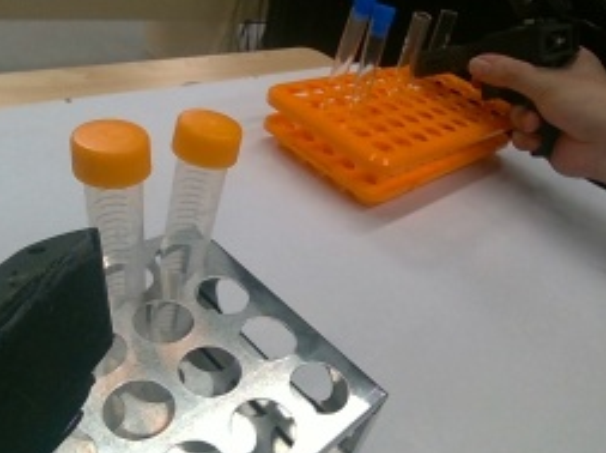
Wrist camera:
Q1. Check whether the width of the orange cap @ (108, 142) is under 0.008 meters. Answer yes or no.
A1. No

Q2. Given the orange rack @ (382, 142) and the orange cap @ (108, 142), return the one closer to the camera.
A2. The orange cap

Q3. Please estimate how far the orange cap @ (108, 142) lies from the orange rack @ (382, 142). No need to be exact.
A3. 26 centimeters

